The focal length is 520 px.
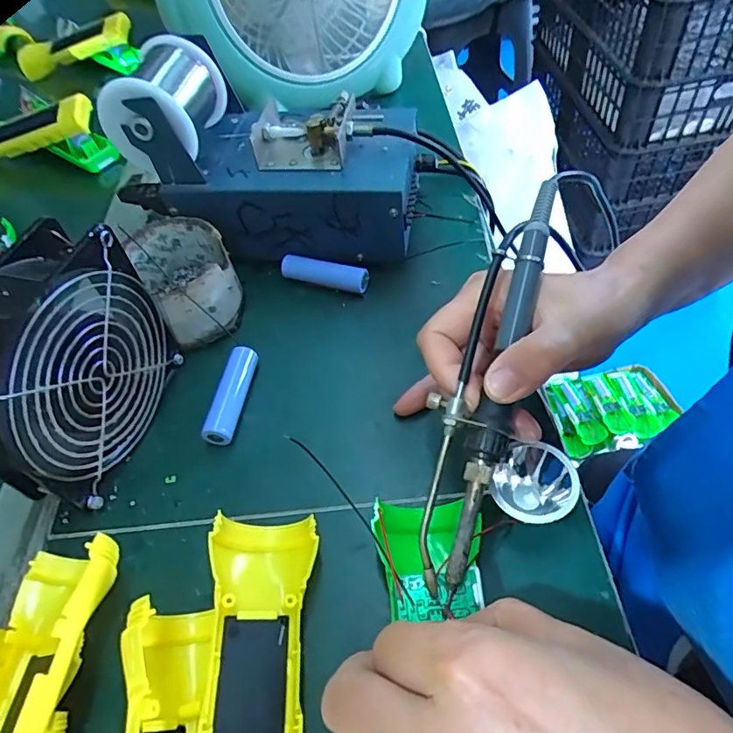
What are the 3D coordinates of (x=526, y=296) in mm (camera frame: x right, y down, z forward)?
(78, -35, 255)

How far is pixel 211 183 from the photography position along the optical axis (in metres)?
0.369

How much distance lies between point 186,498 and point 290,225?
0.665 feet

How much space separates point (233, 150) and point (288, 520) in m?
0.278

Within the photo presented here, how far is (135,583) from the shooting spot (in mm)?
273

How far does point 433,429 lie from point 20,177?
0.580m

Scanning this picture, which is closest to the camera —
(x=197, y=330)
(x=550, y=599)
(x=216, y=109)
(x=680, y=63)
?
(x=550, y=599)

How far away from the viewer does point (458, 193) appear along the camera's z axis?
0.447m

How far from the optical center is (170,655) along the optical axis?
24.5cm

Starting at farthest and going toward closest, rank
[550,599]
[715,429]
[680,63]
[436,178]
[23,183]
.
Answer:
[680,63] → [23,183] → [436,178] → [550,599] → [715,429]

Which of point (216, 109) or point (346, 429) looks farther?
point (216, 109)

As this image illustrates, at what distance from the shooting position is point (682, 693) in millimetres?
145

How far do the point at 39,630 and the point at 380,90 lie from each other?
1.827 ft

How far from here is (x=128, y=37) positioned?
0.672m

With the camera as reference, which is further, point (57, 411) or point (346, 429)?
point (346, 429)

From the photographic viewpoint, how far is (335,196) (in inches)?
13.93

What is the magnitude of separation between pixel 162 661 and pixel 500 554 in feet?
0.560

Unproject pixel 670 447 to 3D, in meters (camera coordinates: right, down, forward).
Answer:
(0.128, 0.034, 0.219)

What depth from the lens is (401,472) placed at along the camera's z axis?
0.300 m

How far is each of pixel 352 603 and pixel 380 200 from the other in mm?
249

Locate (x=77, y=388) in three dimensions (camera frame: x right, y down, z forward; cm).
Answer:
(-15.0, 1.2, 26.9)

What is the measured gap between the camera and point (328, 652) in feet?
0.781

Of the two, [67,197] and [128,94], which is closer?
[128,94]
